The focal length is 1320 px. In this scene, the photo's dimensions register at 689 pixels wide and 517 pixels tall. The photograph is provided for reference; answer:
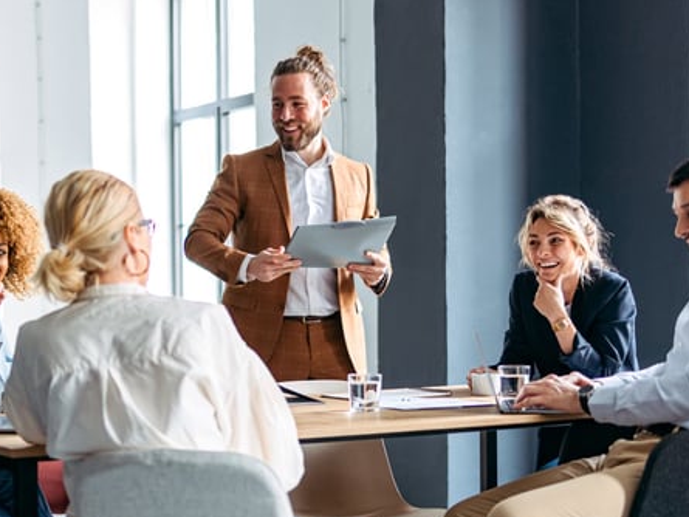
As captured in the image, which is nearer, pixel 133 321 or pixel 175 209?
pixel 133 321

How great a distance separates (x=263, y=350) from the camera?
358 centimetres

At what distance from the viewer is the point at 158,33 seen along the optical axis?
778cm

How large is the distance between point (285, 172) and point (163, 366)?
5.76ft

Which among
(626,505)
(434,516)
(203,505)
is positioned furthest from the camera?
(434,516)

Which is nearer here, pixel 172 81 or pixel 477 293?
pixel 477 293

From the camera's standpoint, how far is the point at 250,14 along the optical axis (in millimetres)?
6998

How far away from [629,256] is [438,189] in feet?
2.46

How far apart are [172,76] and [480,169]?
3341 millimetres

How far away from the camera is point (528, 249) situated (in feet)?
10.9

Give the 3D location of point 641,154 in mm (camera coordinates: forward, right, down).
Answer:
(4918, 1082, -382)

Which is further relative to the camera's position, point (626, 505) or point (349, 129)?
point (349, 129)

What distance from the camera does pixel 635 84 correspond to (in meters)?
4.95

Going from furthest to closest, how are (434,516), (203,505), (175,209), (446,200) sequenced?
(175,209) > (446,200) > (434,516) > (203,505)

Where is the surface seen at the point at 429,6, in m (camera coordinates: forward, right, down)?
(4.86, 0.31, -0.92)

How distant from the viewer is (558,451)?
10.9ft

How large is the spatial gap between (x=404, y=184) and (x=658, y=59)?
1016 mm

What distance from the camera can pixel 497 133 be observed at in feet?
16.3

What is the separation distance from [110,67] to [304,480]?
478 centimetres

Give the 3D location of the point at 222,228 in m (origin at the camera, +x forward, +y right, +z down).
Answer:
(3.73, -0.35, -0.09)

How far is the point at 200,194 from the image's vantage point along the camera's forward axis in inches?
299

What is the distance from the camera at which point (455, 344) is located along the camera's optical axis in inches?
190

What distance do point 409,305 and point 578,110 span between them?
1018 millimetres
